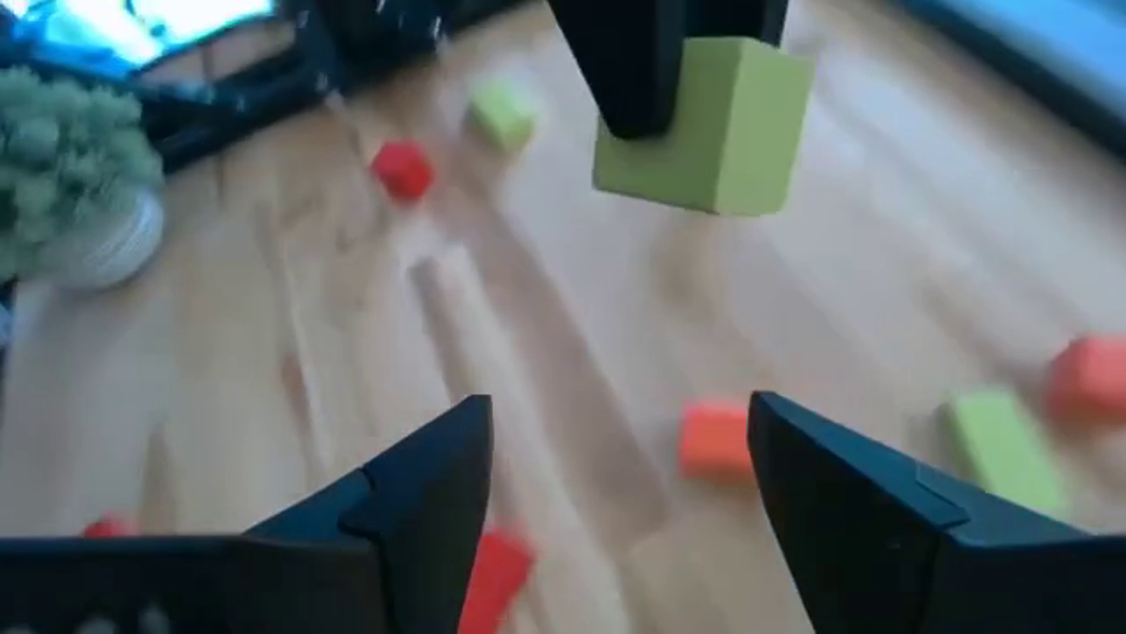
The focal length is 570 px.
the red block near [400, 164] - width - 1.7 in.
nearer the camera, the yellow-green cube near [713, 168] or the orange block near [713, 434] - The yellow-green cube.
